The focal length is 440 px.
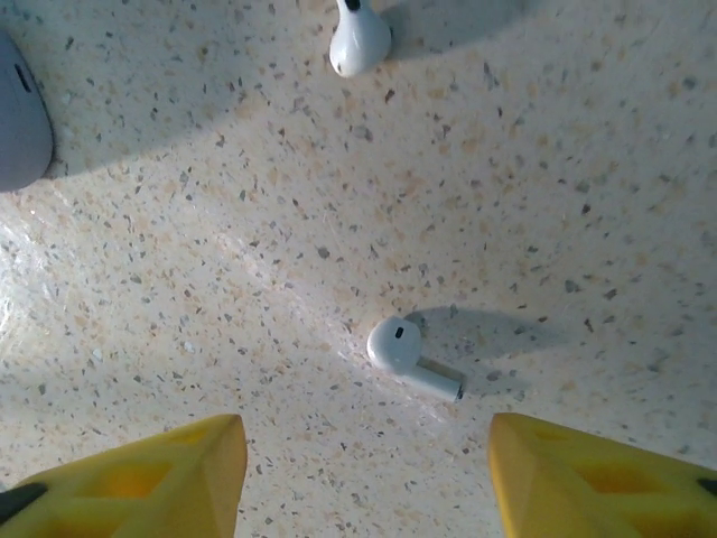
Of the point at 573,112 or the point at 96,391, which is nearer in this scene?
the point at 573,112

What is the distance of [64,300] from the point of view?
0.535ft

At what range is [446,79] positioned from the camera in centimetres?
11.4

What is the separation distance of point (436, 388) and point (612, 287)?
0.057 meters

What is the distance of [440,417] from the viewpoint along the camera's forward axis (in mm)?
138

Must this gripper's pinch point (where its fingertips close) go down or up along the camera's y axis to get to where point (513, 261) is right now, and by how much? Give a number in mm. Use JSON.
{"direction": "up", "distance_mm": 38}

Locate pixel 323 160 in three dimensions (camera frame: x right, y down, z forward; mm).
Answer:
(-11, -33, 127)

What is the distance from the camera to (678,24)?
99 millimetres

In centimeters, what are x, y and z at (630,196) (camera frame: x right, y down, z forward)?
(6.8, -1.9, 11.0)

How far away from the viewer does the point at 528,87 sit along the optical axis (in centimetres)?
11.0

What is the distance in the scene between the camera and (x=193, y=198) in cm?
14.0

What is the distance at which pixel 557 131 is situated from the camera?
0.111 metres

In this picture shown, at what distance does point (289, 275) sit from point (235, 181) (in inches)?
1.31

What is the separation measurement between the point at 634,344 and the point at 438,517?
0.084 metres

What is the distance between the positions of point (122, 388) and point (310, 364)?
0.261ft

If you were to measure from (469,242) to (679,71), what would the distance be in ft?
0.204

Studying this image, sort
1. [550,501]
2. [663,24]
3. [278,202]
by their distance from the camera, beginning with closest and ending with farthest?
1. [550,501]
2. [663,24]
3. [278,202]

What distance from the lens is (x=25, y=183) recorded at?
144mm

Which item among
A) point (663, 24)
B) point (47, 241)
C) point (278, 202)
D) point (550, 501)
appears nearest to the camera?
point (550, 501)

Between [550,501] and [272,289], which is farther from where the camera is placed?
[272,289]

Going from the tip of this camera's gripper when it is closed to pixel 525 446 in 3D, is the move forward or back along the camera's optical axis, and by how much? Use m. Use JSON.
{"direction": "back", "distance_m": 0.019}

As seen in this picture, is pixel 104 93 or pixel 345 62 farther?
pixel 104 93

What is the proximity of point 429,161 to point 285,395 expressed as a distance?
9.0 cm

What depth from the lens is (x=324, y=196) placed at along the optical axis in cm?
12.9

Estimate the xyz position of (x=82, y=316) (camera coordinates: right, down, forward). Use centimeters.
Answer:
(-10.4, 1.6, 16.3)

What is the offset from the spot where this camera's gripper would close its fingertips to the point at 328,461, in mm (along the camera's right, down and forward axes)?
(-12, 31, 59)

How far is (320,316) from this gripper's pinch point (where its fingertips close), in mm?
53
